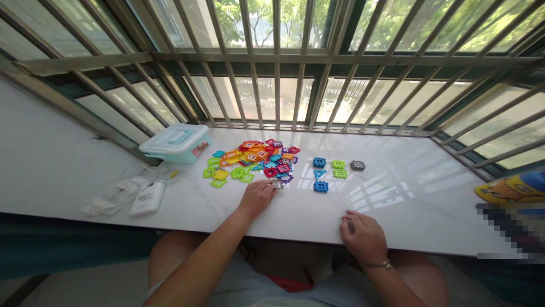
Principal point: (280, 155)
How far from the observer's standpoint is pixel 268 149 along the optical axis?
0.65m

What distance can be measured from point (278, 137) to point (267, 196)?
0.56 meters

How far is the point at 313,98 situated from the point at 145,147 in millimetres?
795

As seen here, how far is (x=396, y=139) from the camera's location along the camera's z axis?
2.583 ft

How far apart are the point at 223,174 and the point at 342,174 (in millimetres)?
499

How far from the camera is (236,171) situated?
21.87 inches

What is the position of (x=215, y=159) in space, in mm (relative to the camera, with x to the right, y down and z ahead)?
(-305, 24, 620)

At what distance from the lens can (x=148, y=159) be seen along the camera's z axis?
58.8cm

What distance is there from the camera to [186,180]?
0.54m

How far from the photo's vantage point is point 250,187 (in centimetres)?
43.8

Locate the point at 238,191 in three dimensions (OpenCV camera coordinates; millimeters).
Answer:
(-160, 177, 497)

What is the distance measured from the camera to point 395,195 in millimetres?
1064

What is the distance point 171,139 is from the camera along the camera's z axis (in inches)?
22.17

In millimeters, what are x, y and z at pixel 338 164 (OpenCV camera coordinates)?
(257, 51, 590)

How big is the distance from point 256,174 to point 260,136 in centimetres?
41.5

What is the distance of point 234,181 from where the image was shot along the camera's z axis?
526 millimetres
